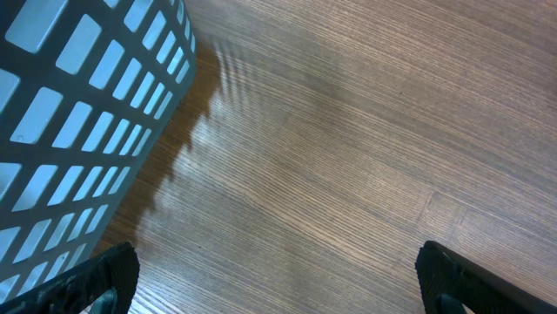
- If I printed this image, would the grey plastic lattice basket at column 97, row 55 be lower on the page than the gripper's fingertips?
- No.
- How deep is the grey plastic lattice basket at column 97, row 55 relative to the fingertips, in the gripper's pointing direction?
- 76 mm.
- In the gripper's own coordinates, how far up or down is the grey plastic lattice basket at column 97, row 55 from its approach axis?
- Up 57 mm.
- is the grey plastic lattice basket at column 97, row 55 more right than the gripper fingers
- No.
